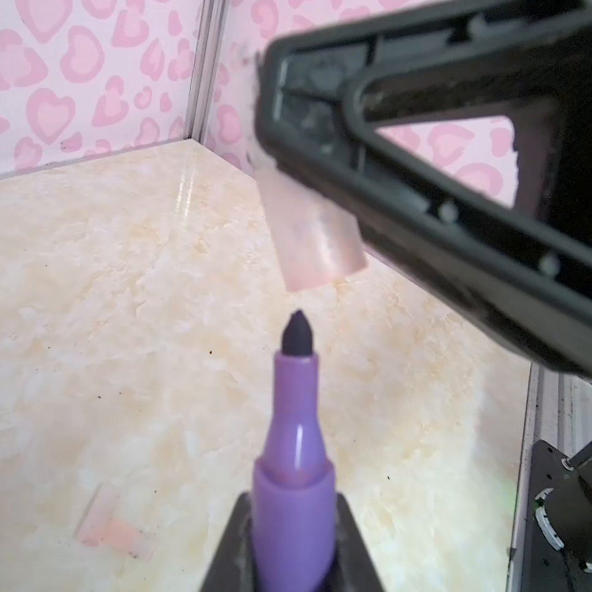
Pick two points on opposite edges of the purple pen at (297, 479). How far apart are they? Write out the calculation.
Physical size: about 1.4 cm
Opposite edges: (253, 479), (335, 480)
Apparent size = sqrt((335 - 253)^2 + (480 - 479)^2) = 82 px
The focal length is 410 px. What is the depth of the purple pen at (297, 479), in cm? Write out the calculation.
Depth = focal length * physical size / apparent size = 410 * 1.4 / 82 = 7.0 cm
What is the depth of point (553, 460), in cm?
46.5
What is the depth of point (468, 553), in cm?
36.7
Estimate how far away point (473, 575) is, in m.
0.354
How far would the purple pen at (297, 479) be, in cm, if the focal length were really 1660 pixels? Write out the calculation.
Depth = focal length * physical size / apparent size = 1660 * 1.4 / 82 = 28.3 cm
